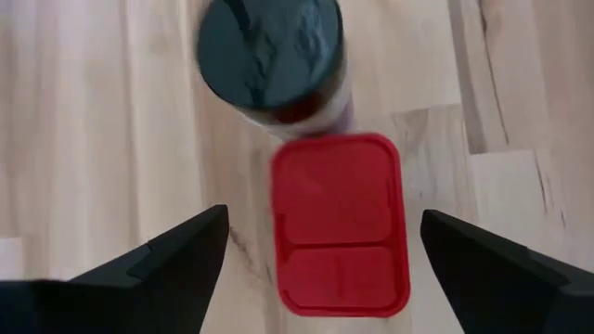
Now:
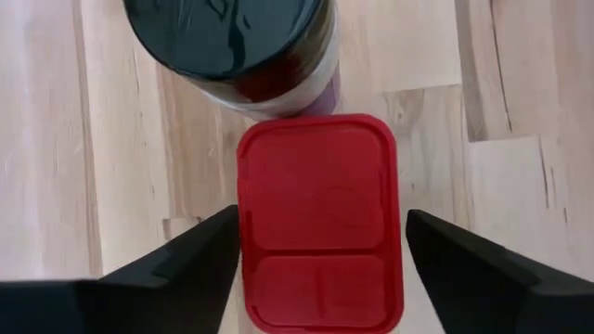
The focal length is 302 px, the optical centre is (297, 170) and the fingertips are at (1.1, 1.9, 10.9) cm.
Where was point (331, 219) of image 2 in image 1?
[348, 216]
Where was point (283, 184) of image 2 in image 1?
[309, 188]
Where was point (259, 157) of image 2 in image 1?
[288, 169]
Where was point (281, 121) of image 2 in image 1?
[305, 140]
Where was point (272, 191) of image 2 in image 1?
[300, 194]
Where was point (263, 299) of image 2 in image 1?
[293, 285]
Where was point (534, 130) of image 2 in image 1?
[529, 143]
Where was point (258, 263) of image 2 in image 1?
[289, 255]
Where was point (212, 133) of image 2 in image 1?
[240, 151]
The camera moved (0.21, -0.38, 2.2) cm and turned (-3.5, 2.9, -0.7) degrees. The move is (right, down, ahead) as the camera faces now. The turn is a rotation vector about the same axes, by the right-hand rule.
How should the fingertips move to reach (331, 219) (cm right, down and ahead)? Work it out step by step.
Match in image 1: (348, 216)
Lens distortion: small
Without the rotation = (348, 216) rotated by (3.5, -2.9, 0.7) degrees = (332, 198)
Parallax in y = 198 - 219 = -21 px
Pixels from centre = 198 - 170 = 28 px
Depth = (focal length * move down - pixels from centre * move ahead) / parallax = (302 * (-0.38) - 28 * 2.2) / (-21) = (-114.76 - 61.6) / (-21) = -176.36 / (-21) = 8.4 cm
Right of the camera = (x - centre x) * depth / focal length = (331 - 297) * 8.4 / 302 = 0.9 cm
Down from the camera = (y - centre y) * depth / focal length = (219 - 170) * 8.4 / 302 = 1.4 cm
From the fingertips = (right, down, depth) - fingertips = (0.9, 1.4, 8.4) - (1.1, 1.9, 10.9) = (-0.2, -0.5, -2.5) cm
If I closed now, would that point be between the fingertips? maybe
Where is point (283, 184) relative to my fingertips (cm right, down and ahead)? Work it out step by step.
Match in image 1: (309, 188)
Lens distortion: small
Without the rotation = (309, 188) rotated by (3.5, -2.9, 0.7) degrees = (294, 170)
Parallax in y = 170 - 184 = -14 px
Pixels from centre = 170 - 170 = 0 px
Depth = (focal length * move down - pixels from centre * move ahead) / parallax = (302 * (-0.38) - 0 * 2.2) / (-14) = (-114.76 - 0) / (-14) = -114.76 / (-14) = 8.2 cm
Right of the camera = (x - centre x) * depth / focal length = (283 - 297) * 8.2 / 302 = -0.4 cm
Down from the camera = (y - centre y) * depth / focal length = (184 - 170) * 8.2 / 302 = 0.4 cm
From the fingertips = (right, down, depth) - fingertips = (-0.4, 0.4, 8.2) - (1.1, 1.9, 10.9) = (-1.5, -1.5, -2.7) cm
If I closed now, would that point be between the fingertips? no
